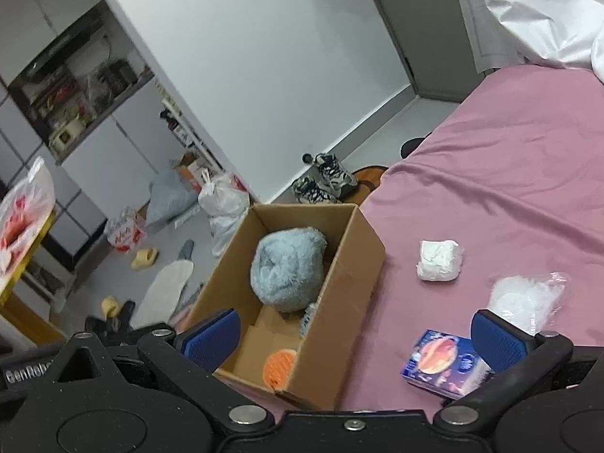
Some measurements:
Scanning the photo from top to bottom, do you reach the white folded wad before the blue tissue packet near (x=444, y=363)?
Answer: yes
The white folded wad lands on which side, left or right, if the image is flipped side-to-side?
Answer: left
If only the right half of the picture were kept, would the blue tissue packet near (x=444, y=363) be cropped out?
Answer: no
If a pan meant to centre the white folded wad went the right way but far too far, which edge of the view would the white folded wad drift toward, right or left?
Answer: left
